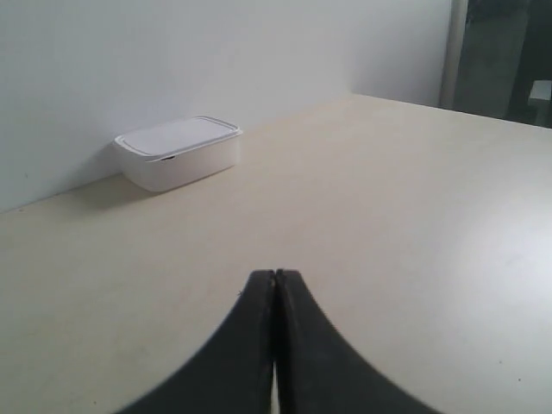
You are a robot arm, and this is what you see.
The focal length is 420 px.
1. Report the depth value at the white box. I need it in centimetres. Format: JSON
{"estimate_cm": 62.9}
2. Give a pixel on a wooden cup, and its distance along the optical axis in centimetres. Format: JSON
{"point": null, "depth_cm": null}
